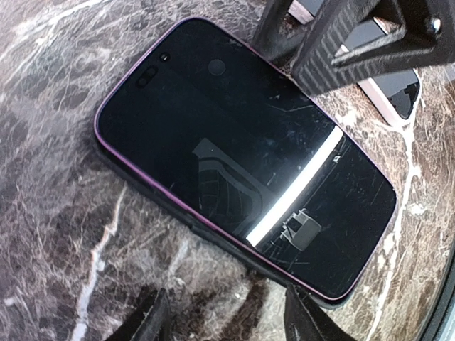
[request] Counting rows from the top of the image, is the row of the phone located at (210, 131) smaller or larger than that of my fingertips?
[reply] smaller
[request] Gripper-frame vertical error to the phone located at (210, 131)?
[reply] up 6.3 cm
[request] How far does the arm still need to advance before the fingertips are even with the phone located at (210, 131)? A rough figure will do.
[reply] 1 inch
